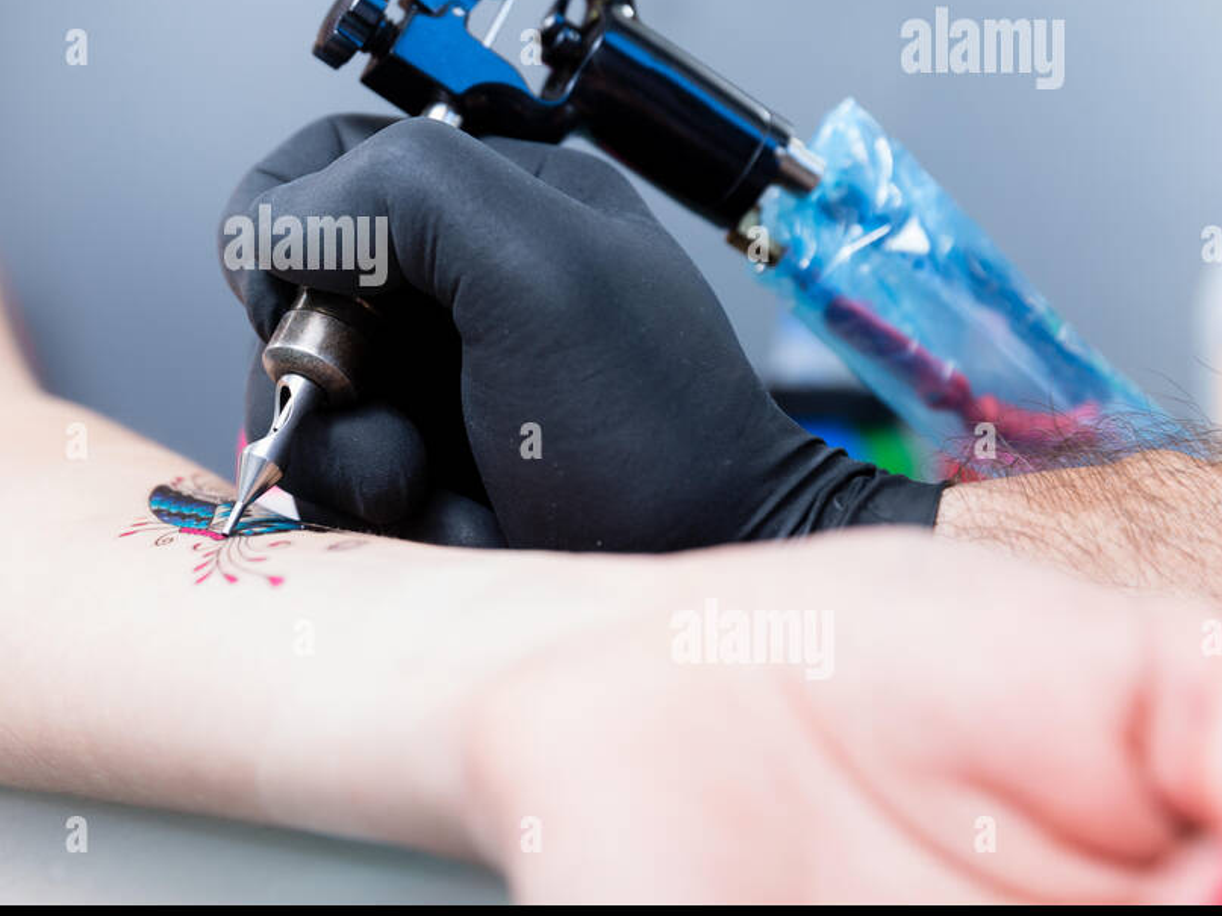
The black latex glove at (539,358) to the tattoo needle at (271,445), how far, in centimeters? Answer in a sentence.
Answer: Between the black latex glove at (539,358) and the tattoo needle at (271,445), the distance is 5.5 cm.
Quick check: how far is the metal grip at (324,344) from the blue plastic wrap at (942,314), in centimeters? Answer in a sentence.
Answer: Between the metal grip at (324,344) and the blue plastic wrap at (942,314), the distance is 16.5 cm.
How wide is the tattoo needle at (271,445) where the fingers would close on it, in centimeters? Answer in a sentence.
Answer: A gripper closing on the tattoo needle at (271,445) needs an opening of about 0.7 cm.
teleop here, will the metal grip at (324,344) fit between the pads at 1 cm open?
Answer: nope
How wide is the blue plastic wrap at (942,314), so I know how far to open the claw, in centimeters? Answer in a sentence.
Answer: In reality, the blue plastic wrap at (942,314) is 4.3 cm wide.
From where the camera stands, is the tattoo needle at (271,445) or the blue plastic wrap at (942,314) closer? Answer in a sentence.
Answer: Weighing the tattoo needle at (271,445) against the blue plastic wrap at (942,314) for camera distance, the nearer is the tattoo needle.
